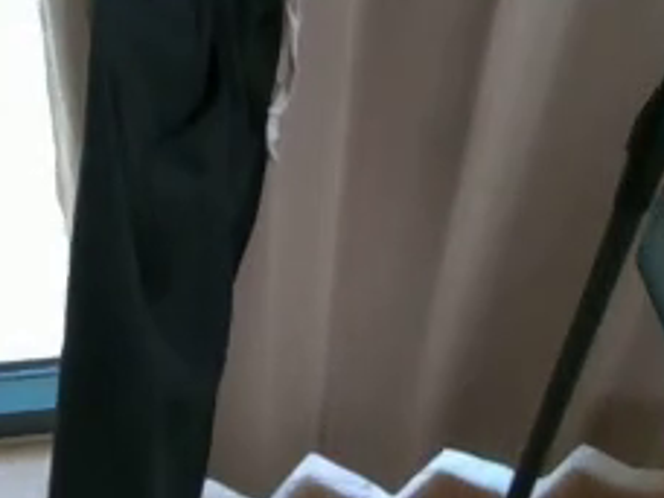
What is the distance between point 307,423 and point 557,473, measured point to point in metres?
0.425 meters
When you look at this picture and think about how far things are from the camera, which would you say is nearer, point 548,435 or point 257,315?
point 548,435
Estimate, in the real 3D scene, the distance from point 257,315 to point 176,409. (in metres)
0.571 meters
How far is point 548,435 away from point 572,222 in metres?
0.310 meters
